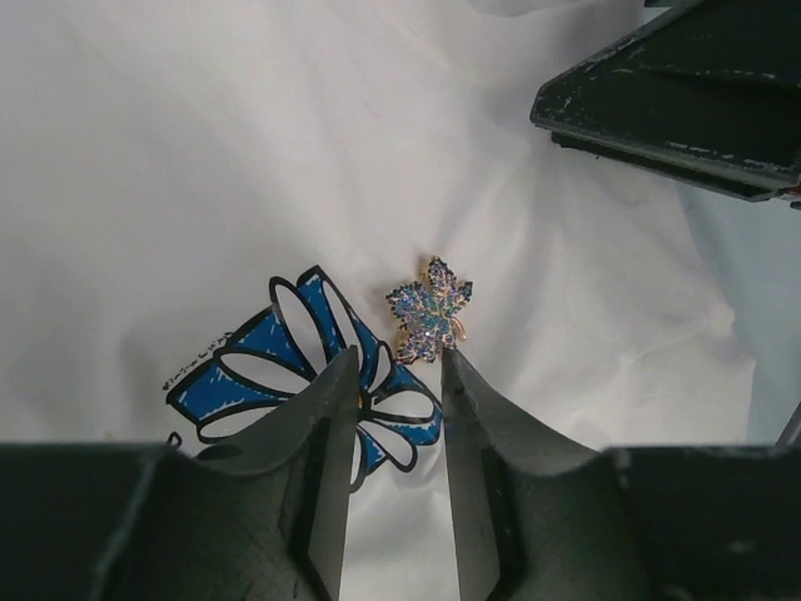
**Question:** whats the distance to the garment at (204, 149) from the gripper fingers
**Answer:** 8.6 centimeters.

**Question:** whats the distance to the brooch at (427, 306) from the gripper fingers
**Answer:** 3.6 centimeters.

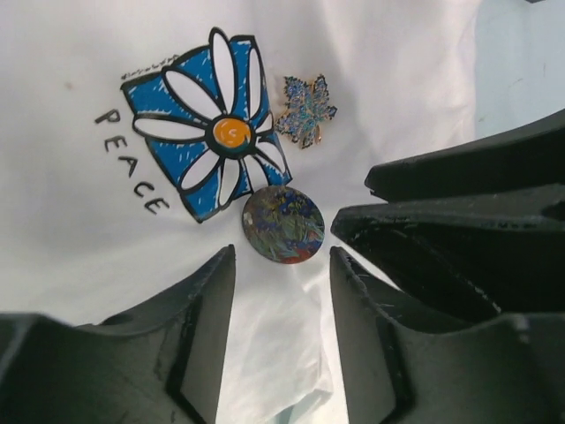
**Question:** whats the distance to the dark disc at (283, 221) from the gripper fingers
**Answer:** 2.6 centimeters.

**Question:** whats the distance to the garment at (86, 252) from the gripper fingers
**Answer:** 8.2 centimeters.

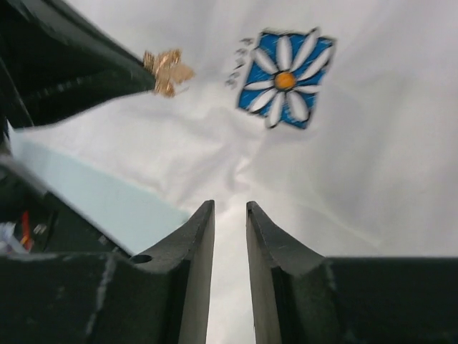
**Question:** whats the distance to the garment at (360, 183) from the gripper fingers
**Answer:** 10.6 centimeters.

**Question:** whats the distance to the gold brooch at (166, 66) from the gripper fingers
**Answer:** 11.2 centimeters.

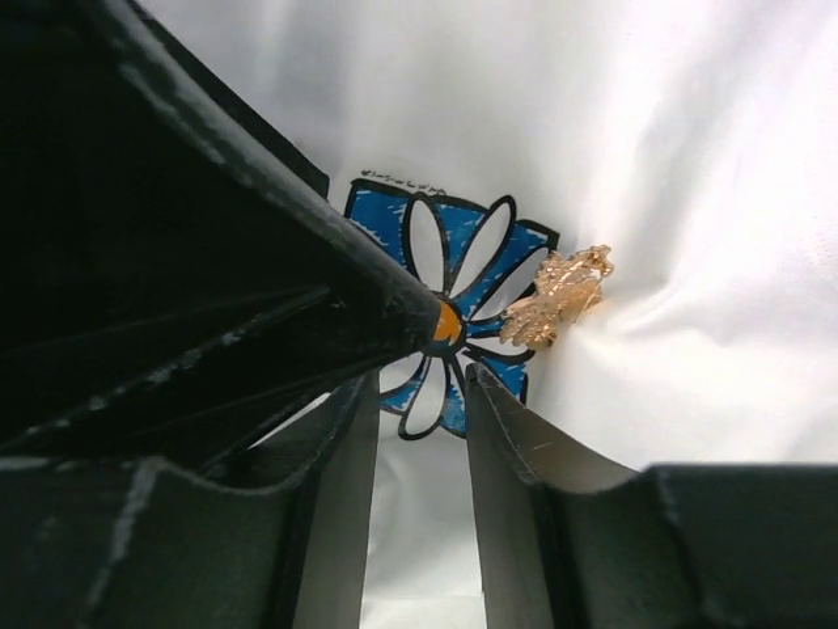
**Question:** whats the distance to the gold brooch at (568, 288) from the gripper fingers
**Answer:** 5.3 centimeters.

**Question:** whats the distance to the garment at (659, 130) from the gripper fingers
**Answer:** 10.7 centimeters.

